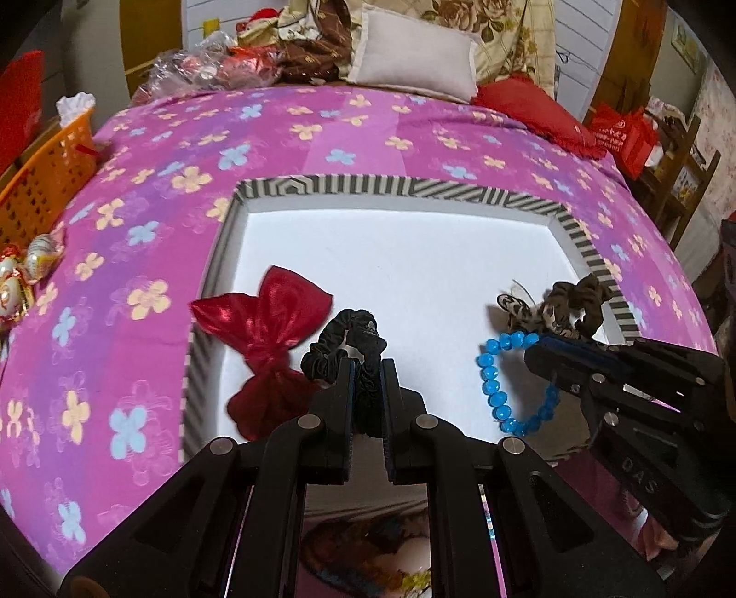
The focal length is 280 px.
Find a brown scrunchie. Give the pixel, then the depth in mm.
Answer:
(579, 299), 176 mm

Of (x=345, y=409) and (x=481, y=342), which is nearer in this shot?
(x=345, y=409)

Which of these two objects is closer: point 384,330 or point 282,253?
point 384,330

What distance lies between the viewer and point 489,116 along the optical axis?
448 millimetres

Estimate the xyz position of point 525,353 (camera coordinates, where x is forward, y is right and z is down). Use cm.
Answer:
(14.3, 9.2, 3.0)

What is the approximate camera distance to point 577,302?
0.584 ft

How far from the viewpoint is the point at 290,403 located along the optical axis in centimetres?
13.2

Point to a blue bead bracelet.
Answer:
(495,391)

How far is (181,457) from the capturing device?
0.09 m

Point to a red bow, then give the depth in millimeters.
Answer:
(272, 340), 147 millimeters

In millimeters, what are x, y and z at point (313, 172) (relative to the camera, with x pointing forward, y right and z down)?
(281, -55, -139)

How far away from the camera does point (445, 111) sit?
41.9cm

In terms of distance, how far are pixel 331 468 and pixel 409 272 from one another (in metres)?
0.16

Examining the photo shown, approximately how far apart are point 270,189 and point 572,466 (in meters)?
0.31

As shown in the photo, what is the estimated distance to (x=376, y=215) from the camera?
23.9 cm

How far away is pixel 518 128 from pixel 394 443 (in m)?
0.73

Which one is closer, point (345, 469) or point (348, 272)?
point (345, 469)

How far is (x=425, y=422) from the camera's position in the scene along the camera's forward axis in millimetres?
78

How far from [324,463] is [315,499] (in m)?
0.08

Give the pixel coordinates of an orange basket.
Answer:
(41,183)

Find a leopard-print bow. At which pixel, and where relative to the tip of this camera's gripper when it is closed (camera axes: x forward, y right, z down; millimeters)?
(520, 310), offset (30, 99, -29)

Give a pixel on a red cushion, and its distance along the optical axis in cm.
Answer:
(533, 110), 54.1 cm

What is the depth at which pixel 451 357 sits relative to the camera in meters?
0.17
